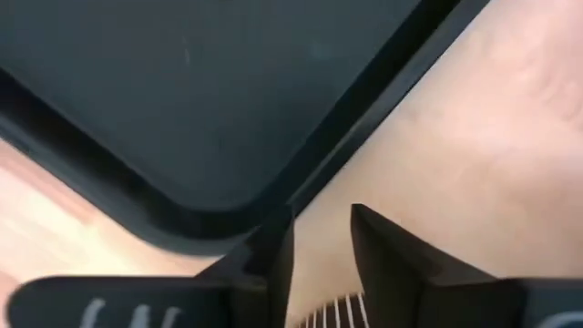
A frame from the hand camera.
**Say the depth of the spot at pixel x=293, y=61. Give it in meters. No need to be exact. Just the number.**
0.16

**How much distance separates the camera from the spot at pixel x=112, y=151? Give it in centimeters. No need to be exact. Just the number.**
18

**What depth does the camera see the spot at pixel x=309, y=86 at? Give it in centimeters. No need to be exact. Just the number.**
16

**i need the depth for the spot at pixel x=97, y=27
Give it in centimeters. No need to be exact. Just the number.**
16

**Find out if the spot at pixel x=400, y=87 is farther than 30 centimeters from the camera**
nope

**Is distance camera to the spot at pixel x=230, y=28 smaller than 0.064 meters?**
nope

